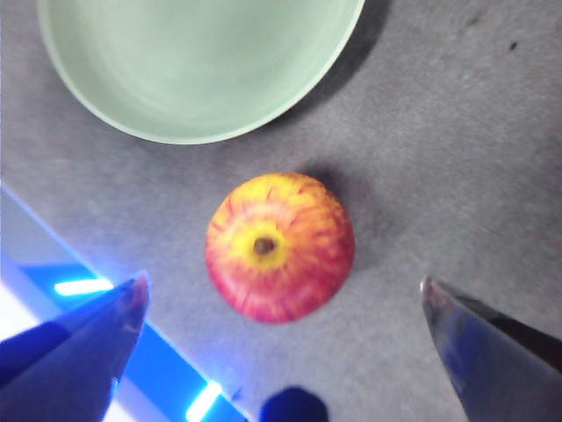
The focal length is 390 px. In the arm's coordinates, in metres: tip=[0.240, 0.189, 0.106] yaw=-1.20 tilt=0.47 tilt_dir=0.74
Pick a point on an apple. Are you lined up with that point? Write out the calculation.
Apple: at (279, 245)
Going straight down, the gripper lands at: (300, 277)
Gap right in the image ≈ -0.010 m
Gap up in the image ≈ 0.013 m
Image right, in the arm's axes = (cos(yaw), sin(yaw)) = (cos(-1.20), sin(-1.20)) = (0.362, -0.932)
Image up, in the arm's axes = (-sin(yaw), cos(yaw)) = (0.932, 0.362)
Move = gap right × image right + gap up × image up = -0.010 × (0.362, -0.932) + 0.013 × (0.932, 0.362) = (0.008, 0.014) m
New position = tip + move = (0.240, 0.189) + (0.008, 0.014) = (0.248, 0.203) m
Distance to move = √(0.008² + 0.014²) = 0.016 m
Lined up (within 0.02 m)? 0.016 < 0.02, so yes
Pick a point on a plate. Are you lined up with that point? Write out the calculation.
Plate: at (178, 70)
Going straight down, the gripper lands at: (300, 277)
Gap right in the image ≈ -0.089 m
Gap up in the image ≈ 0.119 m
Image right, in the arm's axes = (cos(yaw), sin(yaw)) = (cos(-1.20), sin(-1.20)) = (0.362, -0.932)
Image up, in the arm's axes = (-sin(yaw), cos(yaw)) = (0.932, 0.362)
Move = gap right × image right + gap up × image up = -0.089 × (0.362, -0.932) + 0.119 × (0.932, 0.362) = (0.079, 0.126) m
New position = tip + move = (0.240, 0.189) + (0.079, 0.126) = (0.319, 0.315) m
Distance to move = √(0.079² + 0.126²) = 0.149 m
Lined up (within 0.02 m)? 0.149 ≥ 0.02, so no
